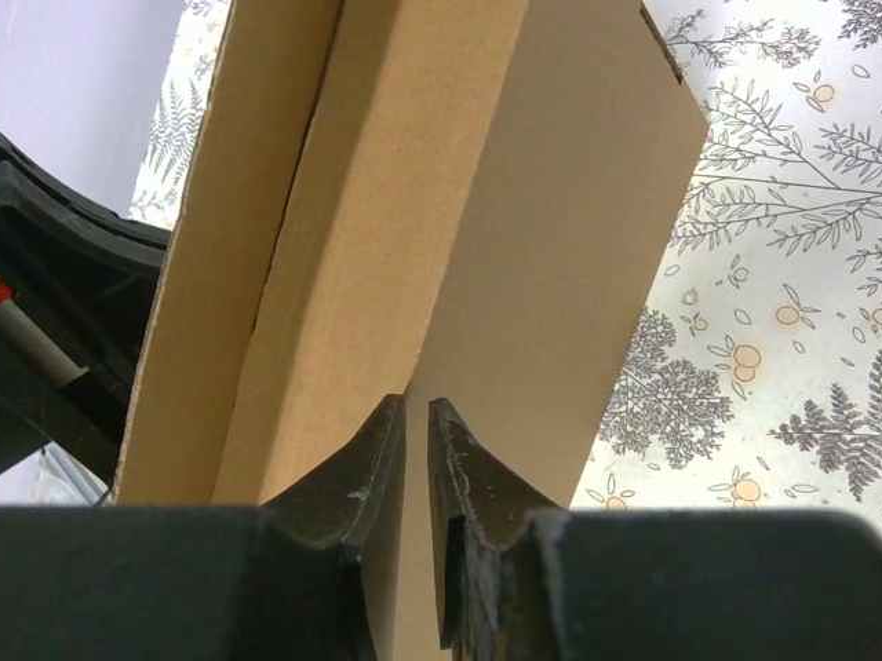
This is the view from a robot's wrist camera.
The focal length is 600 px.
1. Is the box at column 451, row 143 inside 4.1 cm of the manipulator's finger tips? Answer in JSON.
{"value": false}
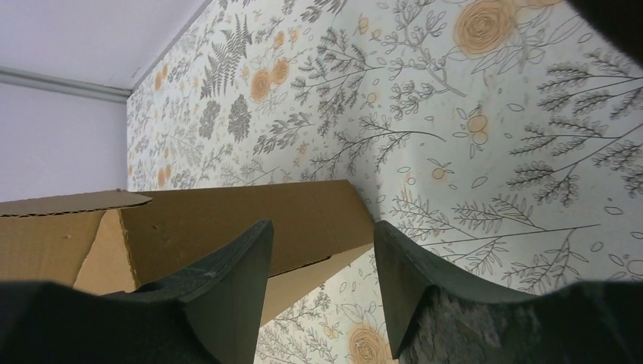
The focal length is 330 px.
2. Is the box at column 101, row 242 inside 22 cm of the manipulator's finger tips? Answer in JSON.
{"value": true}
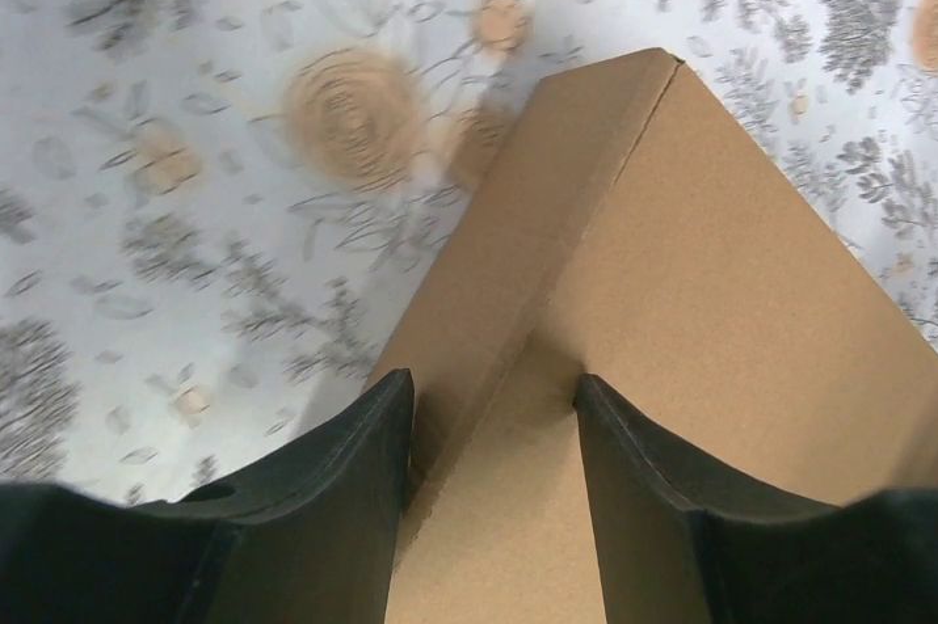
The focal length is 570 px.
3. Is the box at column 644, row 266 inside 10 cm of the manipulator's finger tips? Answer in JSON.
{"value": true}
